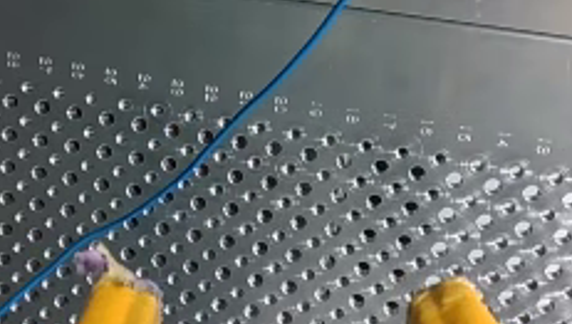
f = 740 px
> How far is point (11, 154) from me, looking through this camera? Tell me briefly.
It's roughly 446 millimetres from the lens.
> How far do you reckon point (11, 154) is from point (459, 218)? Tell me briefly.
Estimated: 264 millimetres.
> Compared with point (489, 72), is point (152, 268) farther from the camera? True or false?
True
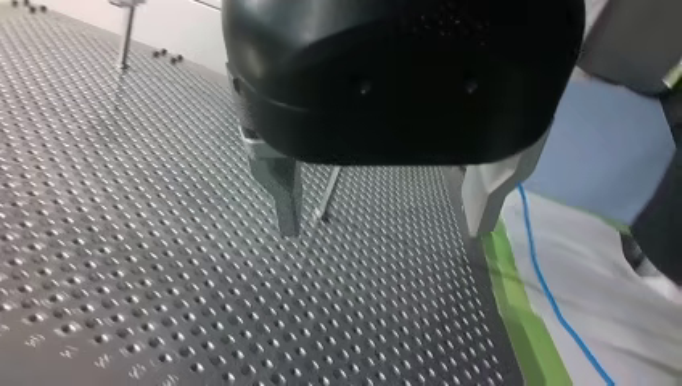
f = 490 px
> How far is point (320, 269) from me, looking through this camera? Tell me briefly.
It's roughly 438 millimetres from the lens.
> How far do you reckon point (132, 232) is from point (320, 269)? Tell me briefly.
Estimated: 159 millimetres.
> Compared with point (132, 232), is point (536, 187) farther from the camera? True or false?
True
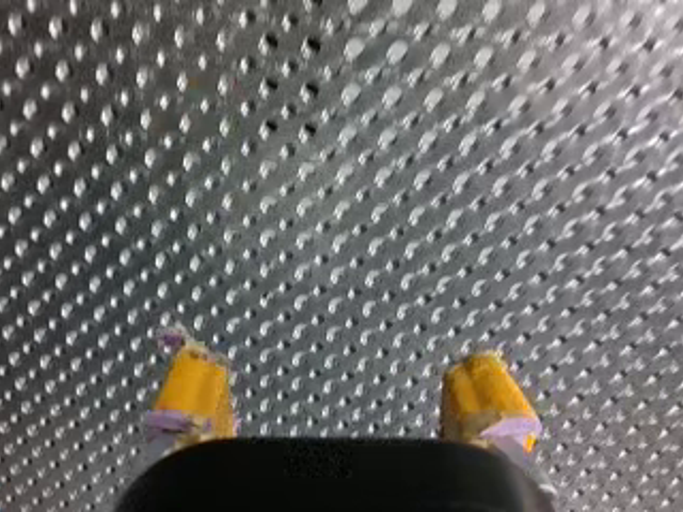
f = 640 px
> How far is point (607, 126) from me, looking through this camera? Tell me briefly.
It's roughly 311 millimetres from the lens.
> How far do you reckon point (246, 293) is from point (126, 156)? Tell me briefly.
Estimated: 99 millimetres.
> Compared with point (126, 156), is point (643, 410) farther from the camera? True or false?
True
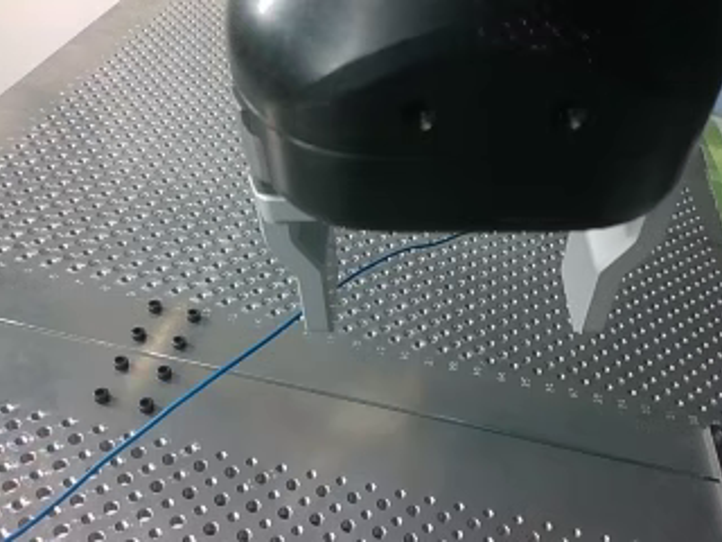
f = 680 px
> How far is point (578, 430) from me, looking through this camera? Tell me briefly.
It's roughly 511 millimetres from the lens.
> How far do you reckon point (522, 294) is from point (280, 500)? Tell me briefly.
Estimated: 302 millimetres.
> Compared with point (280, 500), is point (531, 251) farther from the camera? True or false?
True
